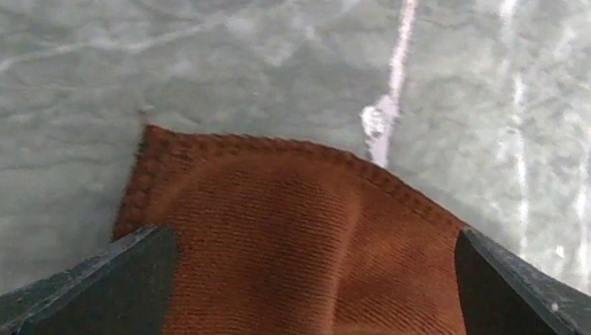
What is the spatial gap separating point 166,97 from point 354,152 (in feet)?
0.193

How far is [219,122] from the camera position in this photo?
0.160 metres

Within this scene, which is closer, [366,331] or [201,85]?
[201,85]

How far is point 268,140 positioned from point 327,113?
0.021 m

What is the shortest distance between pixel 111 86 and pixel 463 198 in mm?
120

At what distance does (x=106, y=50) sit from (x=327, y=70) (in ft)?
0.201

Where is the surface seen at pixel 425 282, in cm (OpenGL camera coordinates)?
(4.3, -3.8, -18.9)

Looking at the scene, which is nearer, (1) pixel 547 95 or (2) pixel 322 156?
(2) pixel 322 156

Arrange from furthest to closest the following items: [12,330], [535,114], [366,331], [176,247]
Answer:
[535,114] → [366,331] → [176,247] → [12,330]

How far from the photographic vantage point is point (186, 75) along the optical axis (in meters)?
0.155

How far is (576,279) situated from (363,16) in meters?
0.143

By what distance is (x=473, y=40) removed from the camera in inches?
7.56

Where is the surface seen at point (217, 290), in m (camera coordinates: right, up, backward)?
(-0.021, -0.034, -0.162)

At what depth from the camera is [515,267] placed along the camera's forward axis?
0.360 feet

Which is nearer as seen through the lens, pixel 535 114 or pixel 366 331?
pixel 366 331

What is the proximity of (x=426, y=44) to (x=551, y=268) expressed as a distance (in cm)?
10.6

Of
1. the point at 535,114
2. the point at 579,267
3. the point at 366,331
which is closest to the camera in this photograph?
the point at 366,331

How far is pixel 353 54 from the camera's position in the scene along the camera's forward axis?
0.571 feet

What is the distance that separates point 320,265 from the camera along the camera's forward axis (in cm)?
16.7

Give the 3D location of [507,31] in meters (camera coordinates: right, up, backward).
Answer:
(0.074, 0.048, -0.198)

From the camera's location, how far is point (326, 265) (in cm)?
16.8

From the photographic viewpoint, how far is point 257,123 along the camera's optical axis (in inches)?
6.48

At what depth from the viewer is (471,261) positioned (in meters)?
0.135
